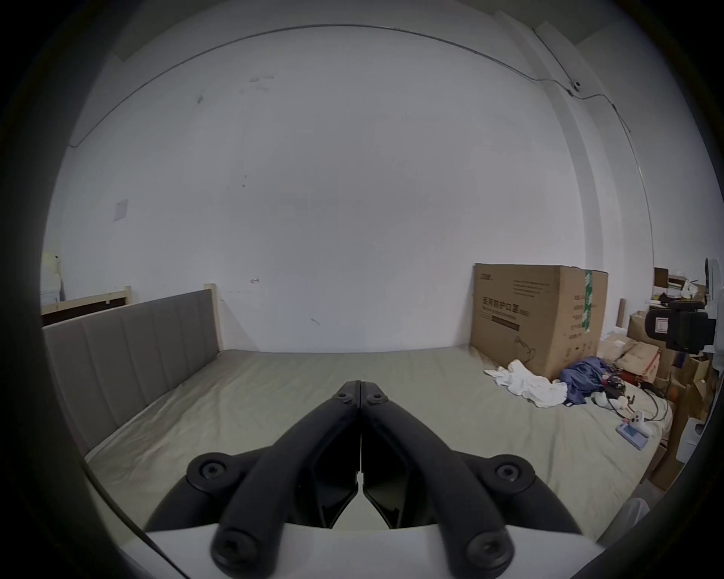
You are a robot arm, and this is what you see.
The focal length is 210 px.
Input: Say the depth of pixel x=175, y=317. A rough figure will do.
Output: Approx. 67 cm
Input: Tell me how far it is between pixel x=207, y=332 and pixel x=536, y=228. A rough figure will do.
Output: Approx. 215 cm
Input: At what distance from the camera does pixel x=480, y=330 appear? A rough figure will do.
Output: Approx. 109 cm
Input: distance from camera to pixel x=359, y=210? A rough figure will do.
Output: Approx. 106 cm
